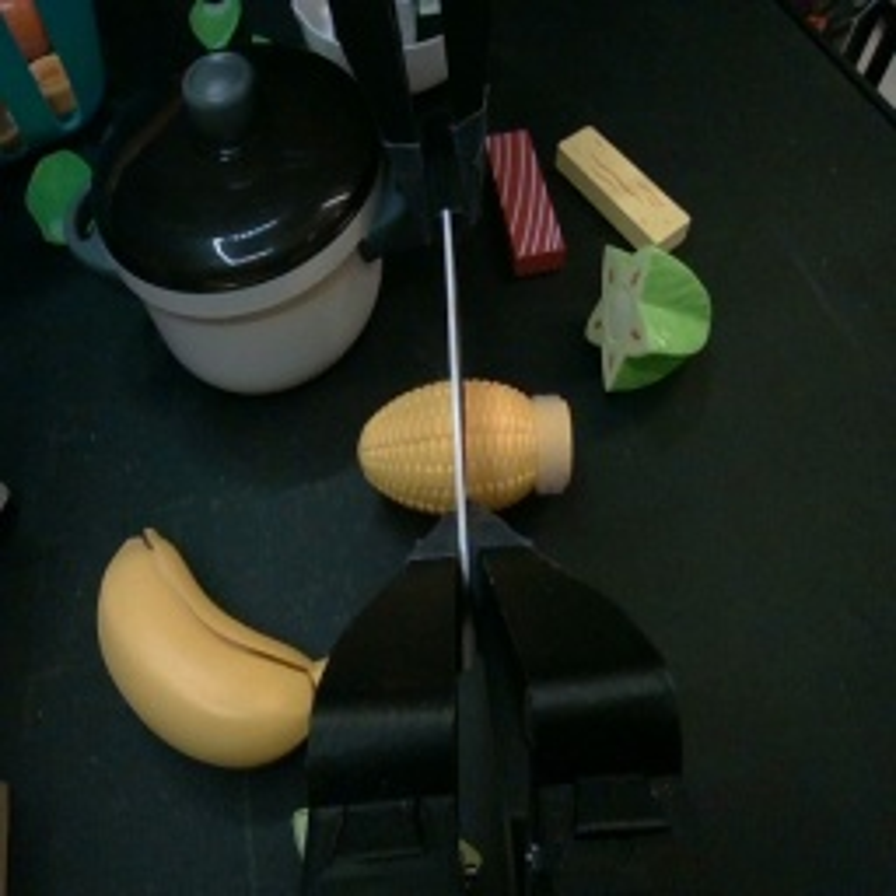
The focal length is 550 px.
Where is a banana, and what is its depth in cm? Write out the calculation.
Pixel: (215, 687)
Edges: (104, 593), (297, 743)
Size in the image = sqrt((297 - 104)**2 + (743 - 593)**2) = 244 px
Actual size ~ 6.8 cm
Distance from the camera = focal length * actual size / size in the image = 550 * 6.8 / 244 = 15.3 cm
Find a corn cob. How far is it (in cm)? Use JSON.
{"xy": [519, 442], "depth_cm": 18.6}
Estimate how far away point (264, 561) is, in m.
0.200
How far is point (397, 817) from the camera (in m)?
0.071
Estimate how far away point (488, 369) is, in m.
0.236
